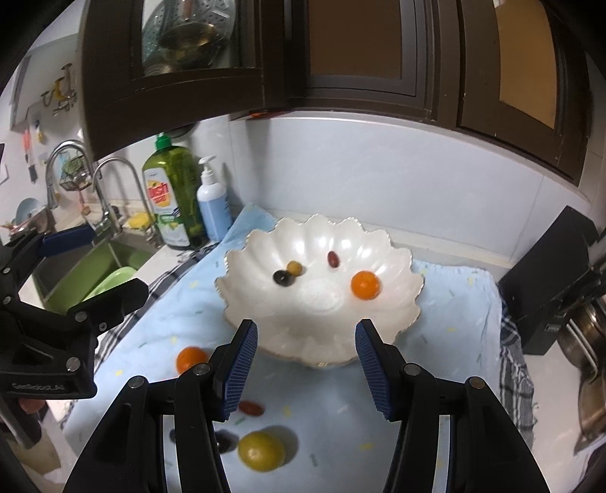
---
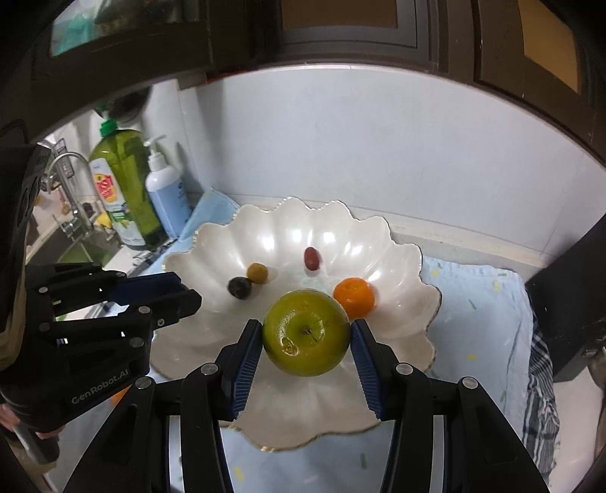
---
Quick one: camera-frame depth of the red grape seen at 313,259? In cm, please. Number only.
29.3

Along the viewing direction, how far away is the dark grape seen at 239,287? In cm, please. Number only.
25.5

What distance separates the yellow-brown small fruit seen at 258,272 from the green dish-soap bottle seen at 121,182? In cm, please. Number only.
26.6

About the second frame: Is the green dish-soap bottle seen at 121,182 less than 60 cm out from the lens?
Yes.

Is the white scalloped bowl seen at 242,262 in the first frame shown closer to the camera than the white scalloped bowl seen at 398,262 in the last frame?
No.

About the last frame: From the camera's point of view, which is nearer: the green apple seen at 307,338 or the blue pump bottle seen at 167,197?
green apple

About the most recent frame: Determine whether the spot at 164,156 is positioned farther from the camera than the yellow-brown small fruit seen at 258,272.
Yes.

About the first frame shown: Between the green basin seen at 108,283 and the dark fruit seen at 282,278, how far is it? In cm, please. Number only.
66.0

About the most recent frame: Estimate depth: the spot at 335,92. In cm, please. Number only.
20.8

